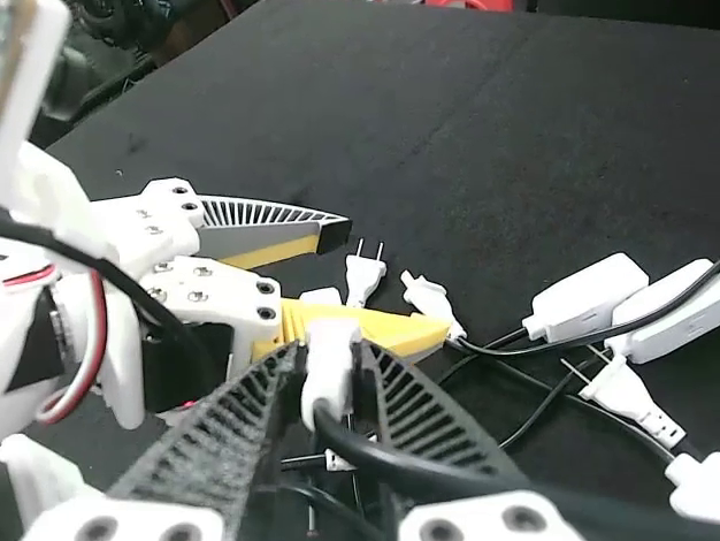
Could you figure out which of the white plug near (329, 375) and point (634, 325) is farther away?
point (634, 325)
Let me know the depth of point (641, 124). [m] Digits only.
0.310
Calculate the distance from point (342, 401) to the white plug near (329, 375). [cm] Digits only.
0.6
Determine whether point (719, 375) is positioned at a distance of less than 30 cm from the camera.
yes
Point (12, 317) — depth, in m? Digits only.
0.123
